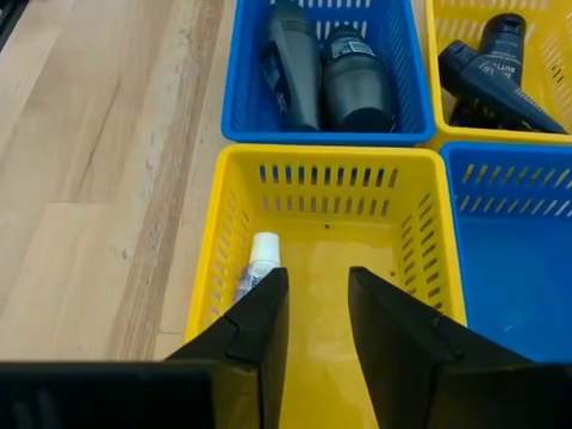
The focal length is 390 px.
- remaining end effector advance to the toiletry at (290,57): 17.3 centimeters.
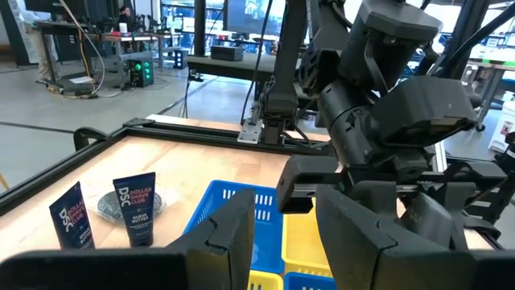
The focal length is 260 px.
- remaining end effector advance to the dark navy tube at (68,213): 12.6 centimeters.
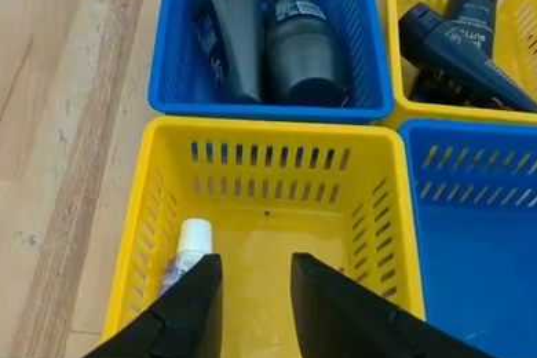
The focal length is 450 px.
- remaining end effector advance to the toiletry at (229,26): 16.9 centimeters.
